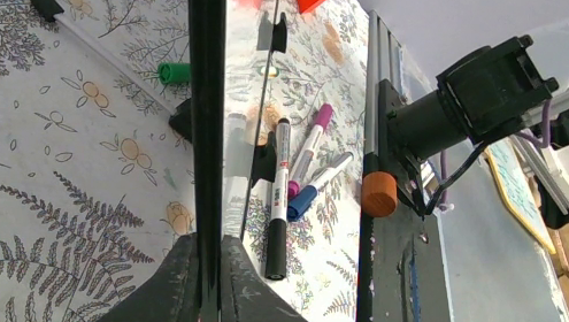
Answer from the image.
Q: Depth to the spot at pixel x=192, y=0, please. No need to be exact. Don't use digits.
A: Eight centimetres.
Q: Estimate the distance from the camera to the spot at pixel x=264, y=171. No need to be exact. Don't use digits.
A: Thirty-four centimetres.
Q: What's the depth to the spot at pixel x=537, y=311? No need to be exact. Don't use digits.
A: Seventy-three centimetres.
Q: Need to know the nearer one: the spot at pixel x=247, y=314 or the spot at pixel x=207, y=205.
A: The spot at pixel x=247, y=314.
